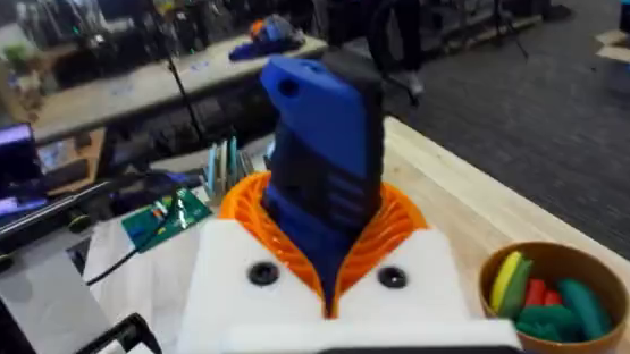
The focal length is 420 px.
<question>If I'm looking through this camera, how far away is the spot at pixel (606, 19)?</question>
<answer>approx. 398.0 cm</answer>
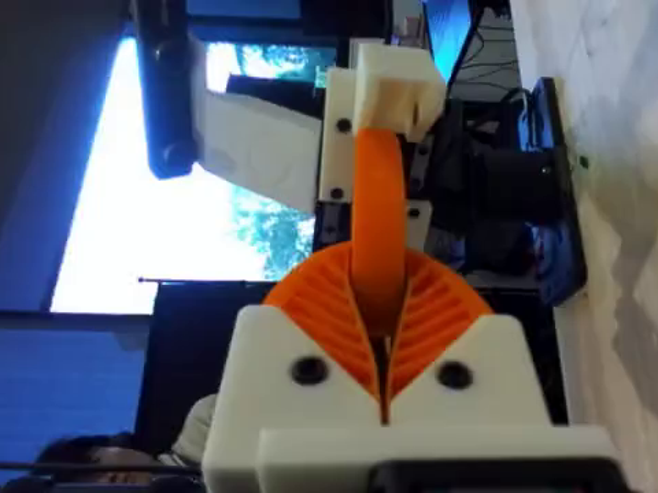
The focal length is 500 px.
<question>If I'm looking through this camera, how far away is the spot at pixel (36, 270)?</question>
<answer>approx. 257.9 cm</answer>
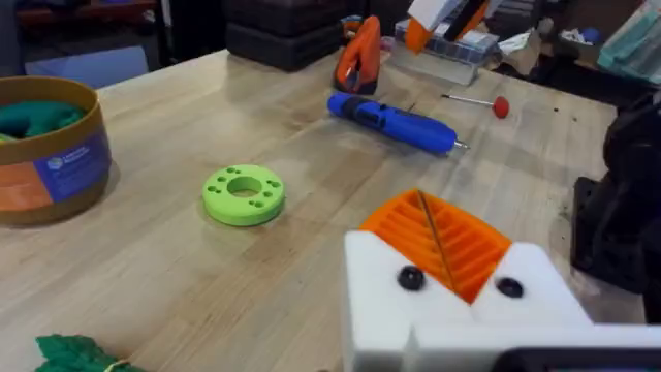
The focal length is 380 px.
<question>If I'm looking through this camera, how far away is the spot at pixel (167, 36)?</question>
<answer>approx. 217.7 cm</answer>
